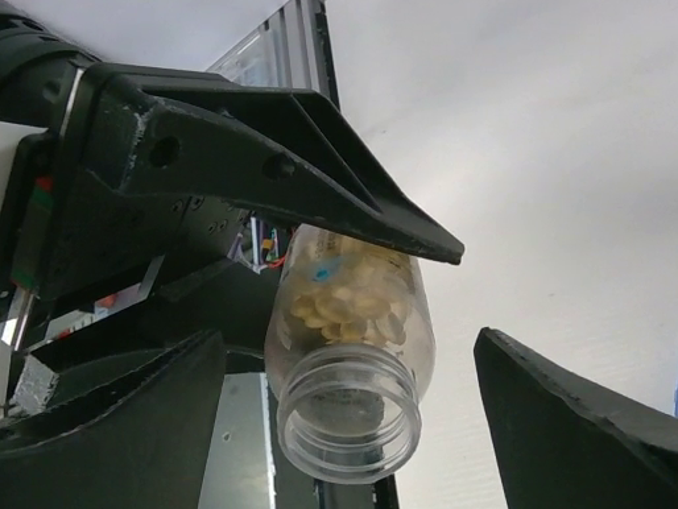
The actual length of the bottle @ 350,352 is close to 7 cm.
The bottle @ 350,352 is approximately 5 cm in width.
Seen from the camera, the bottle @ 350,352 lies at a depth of 13 cm.
